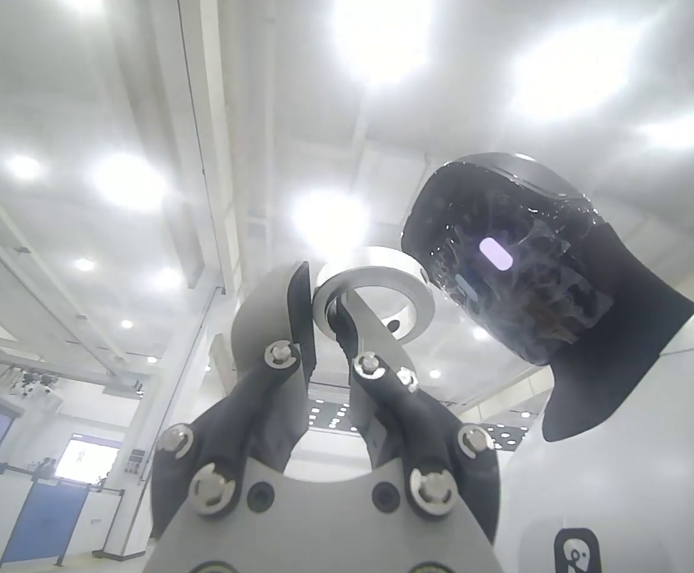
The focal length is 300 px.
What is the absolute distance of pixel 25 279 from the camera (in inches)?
147.32

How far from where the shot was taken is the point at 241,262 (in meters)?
5.563

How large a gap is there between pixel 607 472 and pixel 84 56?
14.966 ft

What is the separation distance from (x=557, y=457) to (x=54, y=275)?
6.161m

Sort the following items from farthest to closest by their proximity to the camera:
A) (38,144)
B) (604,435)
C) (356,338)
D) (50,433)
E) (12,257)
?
(50,433), (12,257), (38,144), (604,435), (356,338)

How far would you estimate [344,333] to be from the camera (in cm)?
12.2

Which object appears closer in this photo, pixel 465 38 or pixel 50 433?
pixel 465 38

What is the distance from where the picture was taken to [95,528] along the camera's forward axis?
382.7 centimetres

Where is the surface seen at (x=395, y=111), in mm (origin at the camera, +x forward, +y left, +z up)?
(3292, -537, 1933)

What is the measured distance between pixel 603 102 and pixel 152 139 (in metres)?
5.078

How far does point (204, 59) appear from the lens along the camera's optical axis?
2.869 meters

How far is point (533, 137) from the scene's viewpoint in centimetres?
324.9

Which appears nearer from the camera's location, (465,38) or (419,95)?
(465,38)

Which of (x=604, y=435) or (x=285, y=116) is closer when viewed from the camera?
(x=604, y=435)

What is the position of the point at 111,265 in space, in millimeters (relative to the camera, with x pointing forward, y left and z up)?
(4531, 3871, 346)

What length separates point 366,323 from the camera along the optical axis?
0.115 meters

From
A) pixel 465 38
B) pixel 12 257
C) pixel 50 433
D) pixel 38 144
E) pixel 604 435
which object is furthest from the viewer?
pixel 50 433

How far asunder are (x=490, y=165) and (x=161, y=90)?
4.305m

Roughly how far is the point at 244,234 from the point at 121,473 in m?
4.256

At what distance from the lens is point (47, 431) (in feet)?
15.201

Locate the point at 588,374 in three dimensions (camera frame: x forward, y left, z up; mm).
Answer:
(232, -188, -68)

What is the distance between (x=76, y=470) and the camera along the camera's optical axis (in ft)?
14.742

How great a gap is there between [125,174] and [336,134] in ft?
9.294
